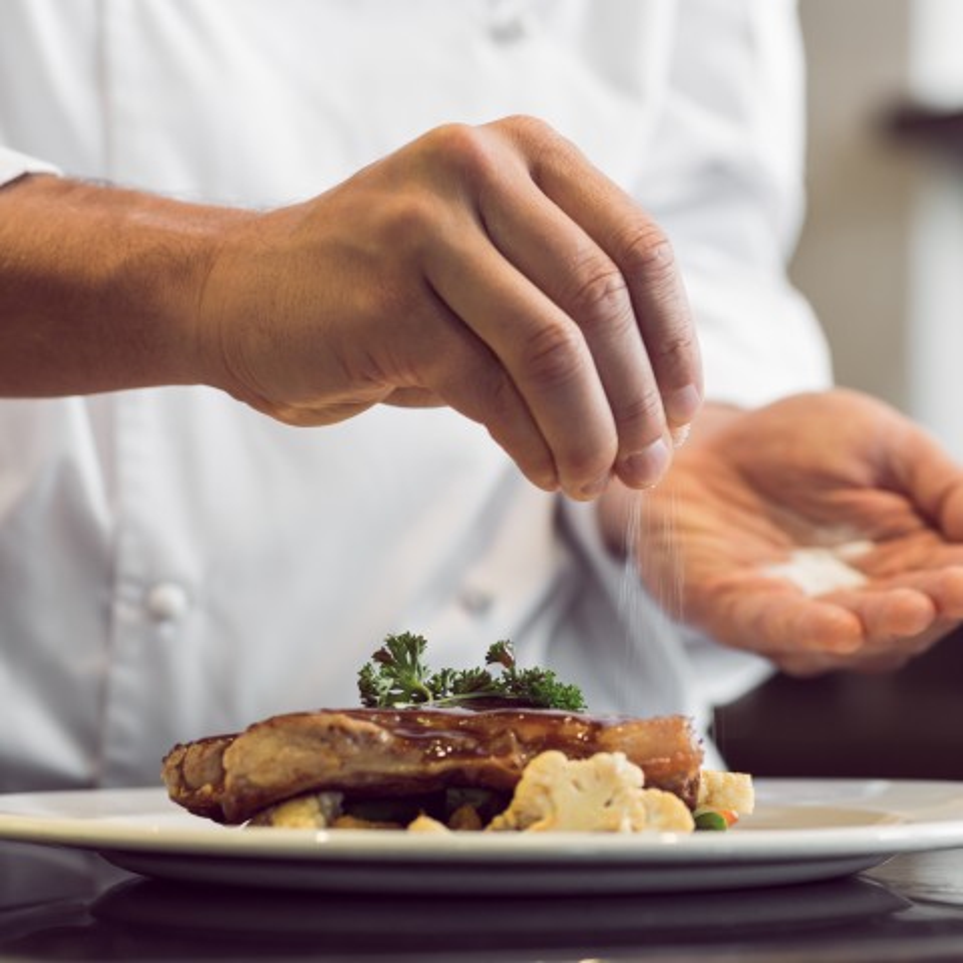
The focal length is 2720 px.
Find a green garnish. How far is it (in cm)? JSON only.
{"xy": [458, 685], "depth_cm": 85.0}
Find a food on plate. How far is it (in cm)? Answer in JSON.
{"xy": [456, 761], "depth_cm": 78.0}
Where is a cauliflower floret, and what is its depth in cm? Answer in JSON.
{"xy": [590, 797], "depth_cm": 75.8}
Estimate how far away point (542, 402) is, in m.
0.80
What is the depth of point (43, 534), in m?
1.12
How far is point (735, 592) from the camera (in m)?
1.11
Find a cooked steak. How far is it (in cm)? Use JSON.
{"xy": [412, 753], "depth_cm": 78.0}
